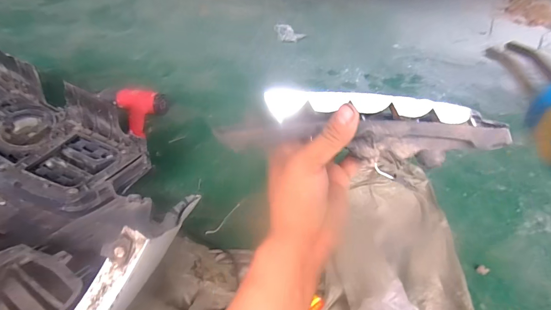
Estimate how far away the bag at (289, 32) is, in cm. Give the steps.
Endpoints: (276, 32), (306, 35)
True span ≈ 14.3 cm
Span in pixels = √((306 - 276)² + (35 - 32)²) = 30 px
Focal length ≈ 320 px
Depth = focal length · true span / span in pixels = 320 · 14.3 / 30 = 152.5 cm
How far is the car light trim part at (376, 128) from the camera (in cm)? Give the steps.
Endpoints: (245, 124), (502, 146)
True span ≈ 22.7 cm
Span in pixels = √((502 - 245)² + (146 - 124)²) = 258 px
Depth = focal length · true span / span in pixels = 320 · 22.7 / 258 = 28.2 cm
